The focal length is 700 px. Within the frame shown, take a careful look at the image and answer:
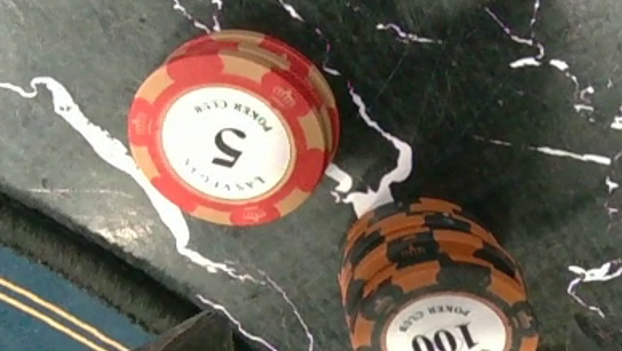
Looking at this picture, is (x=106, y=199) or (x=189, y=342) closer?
(x=189, y=342)

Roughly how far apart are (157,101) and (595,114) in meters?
0.091

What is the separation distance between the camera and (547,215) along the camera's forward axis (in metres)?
0.160

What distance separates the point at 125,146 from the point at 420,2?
0.072 m

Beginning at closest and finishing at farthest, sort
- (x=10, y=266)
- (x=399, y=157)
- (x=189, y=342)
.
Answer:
(x=189, y=342) < (x=399, y=157) < (x=10, y=266)

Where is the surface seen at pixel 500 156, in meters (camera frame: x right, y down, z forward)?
(0.043, -0.004, 0.153)

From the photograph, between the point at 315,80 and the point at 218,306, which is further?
the point at 218,306

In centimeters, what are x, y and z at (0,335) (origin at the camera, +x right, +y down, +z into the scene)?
(-7.9, 4.2, 19.1)

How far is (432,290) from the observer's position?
0.137 metres

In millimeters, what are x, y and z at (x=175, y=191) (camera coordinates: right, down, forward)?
(-28, 4, 156)

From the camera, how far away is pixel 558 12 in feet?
0.444

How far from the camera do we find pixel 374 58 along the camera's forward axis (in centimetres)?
14.5

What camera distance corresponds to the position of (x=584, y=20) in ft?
0.444

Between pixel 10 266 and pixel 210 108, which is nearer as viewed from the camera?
pixel 210 108

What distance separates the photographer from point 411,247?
0.142 metres

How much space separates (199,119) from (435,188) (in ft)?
0.177

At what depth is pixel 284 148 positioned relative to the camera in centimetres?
14.7

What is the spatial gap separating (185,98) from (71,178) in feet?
0.139

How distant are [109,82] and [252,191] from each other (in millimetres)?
37

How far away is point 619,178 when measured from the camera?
0.501ft

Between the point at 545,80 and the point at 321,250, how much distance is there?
68mm

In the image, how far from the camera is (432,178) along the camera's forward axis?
158mm

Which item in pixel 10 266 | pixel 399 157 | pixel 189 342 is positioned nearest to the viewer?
pixel 189 342
